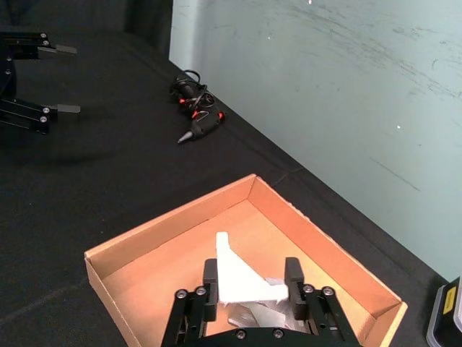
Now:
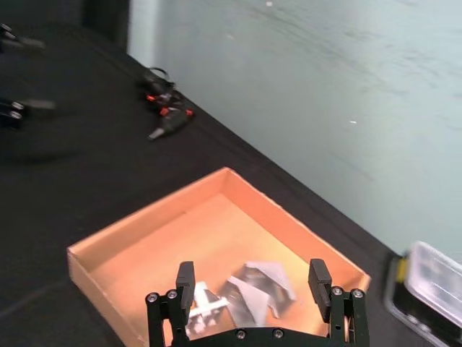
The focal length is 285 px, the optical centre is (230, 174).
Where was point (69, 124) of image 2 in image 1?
[102, 127]
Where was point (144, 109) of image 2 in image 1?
[176, 112]
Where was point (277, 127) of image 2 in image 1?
[315, 131]
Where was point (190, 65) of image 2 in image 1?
[228, 67]
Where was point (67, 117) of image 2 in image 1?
[101, 120]
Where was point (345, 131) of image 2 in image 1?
[389, 136]
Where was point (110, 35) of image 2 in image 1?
[151, 39]
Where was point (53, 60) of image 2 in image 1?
[94, 65]
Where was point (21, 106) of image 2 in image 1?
[48, 110]
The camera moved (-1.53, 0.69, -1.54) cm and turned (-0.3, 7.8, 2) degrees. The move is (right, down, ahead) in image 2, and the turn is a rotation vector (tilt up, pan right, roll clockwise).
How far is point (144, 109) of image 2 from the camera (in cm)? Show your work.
Match in image 1: (176, 112)
Lens distortion: small
With the camera's turn undone = (176, 112) rotated by (0.3, -7.8, -2) degrees = (132, 111)
Shift in x = 132 - 144 = -12 px
Pixels from centre = 132 - 230 = -98 px
Depth = (focal length * move right - pixels from centre * move ahead) / shift = (285 * (-1.53) - (-98) * (-1.54)) / (-12) = (-436.05 - 150.92) / (-12) = -586.97 / (-12) = 48.9 cm
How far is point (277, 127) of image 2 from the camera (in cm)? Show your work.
Match in image 1: (315, 131)
Lens distortion: small
With the camera's turn undone = (315, 131) rotated by (0.3, -7.8, -2) degrees = (273, 129)
Shift in x = 273 - 277 = -4 px, too small to triangulate
Estimated depth: about 77.6 cm
